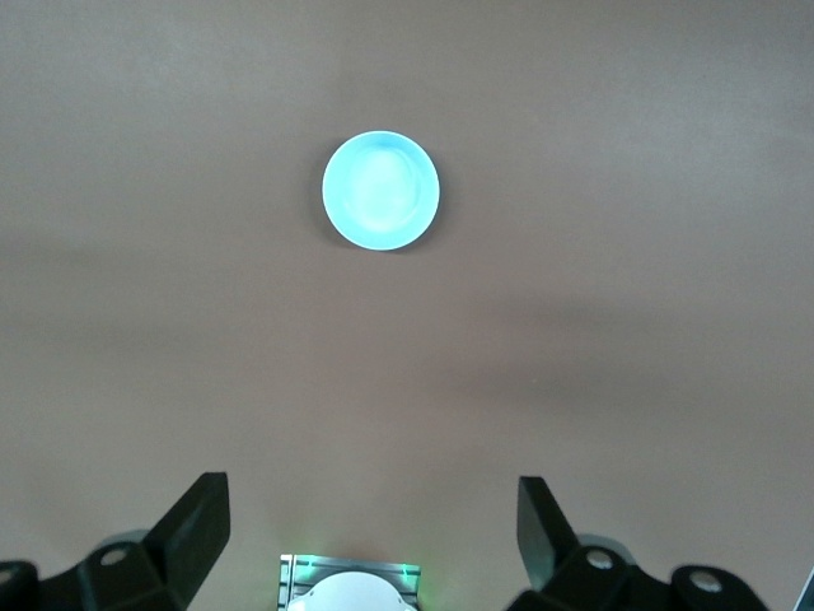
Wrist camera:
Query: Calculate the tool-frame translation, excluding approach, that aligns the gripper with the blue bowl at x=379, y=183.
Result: To line the gripper up with the blue bowl at x=379, y=183 in its own frame, it should move 1.9 cm to the left and 15.1 cm up.
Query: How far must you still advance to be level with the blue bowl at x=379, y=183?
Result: The gripper's remaining advance to be level with the blue bowl at x=379, y=183 is 40.2 cm.
